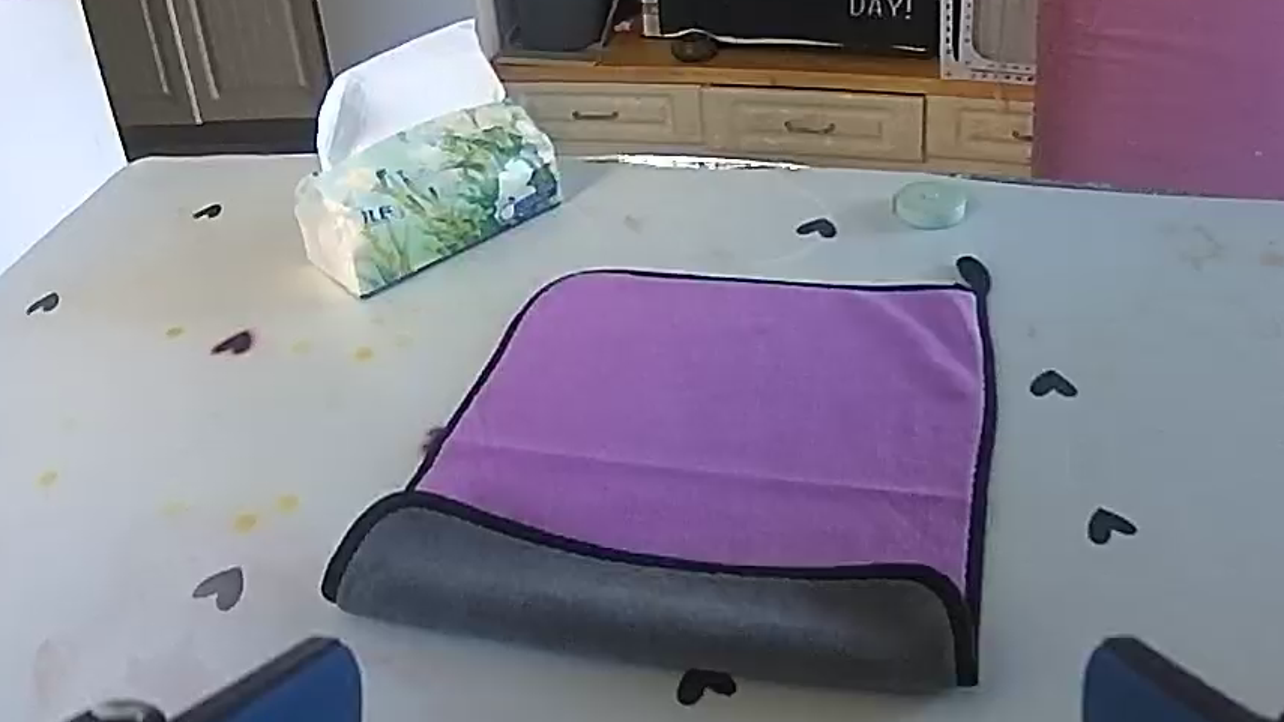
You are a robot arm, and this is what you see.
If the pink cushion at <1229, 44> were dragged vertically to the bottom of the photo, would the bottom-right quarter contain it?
yes
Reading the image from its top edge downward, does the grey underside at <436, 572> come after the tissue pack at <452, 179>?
yes
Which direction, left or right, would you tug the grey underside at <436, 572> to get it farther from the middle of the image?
left
